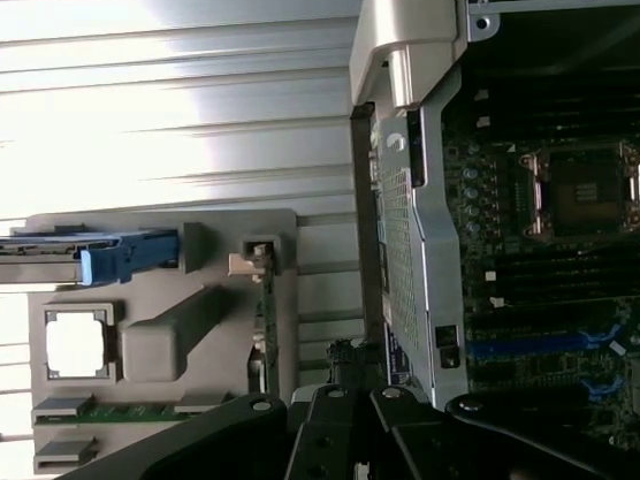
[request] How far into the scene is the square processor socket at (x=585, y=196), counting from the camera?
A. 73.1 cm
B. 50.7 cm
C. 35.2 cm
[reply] C. 35.2 cm
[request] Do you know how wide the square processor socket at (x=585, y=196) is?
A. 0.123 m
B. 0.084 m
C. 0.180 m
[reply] B. 0.084 m
